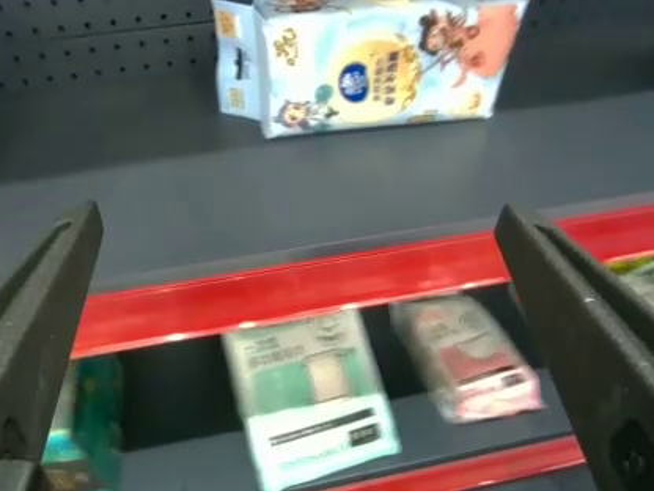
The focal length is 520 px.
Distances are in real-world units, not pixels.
The straight-line distance between the spot at pixel (x=167, y=16) and the spot at pixel (x=547, y=465) is 727 mm.
In this image, the spot at pixel (x=547, y=465) is behind the spot at pixel (x=36, y=92) by roughly 199 mm.
Taking depth into account, the spot at pixel (x=36, y=92) and the spot at pixel (x=571, y=284) are 583 mm apart.
Comparing how far the spot at pixel (x=222, y=387) and the spot at pixel (x=571, y=284) are from the camera, the nearer is the spot at pixel (x=571, y=284).
Seen from the camera, the spot at pixel (x=401, y=62) lies at a depth of 435 mm.
The depth of the spot at pixel (x=167, y=16) is 525 mm.
Seen from the camera, the spot at pixel (x=131, y=369) lies at a depth of 752 mm.
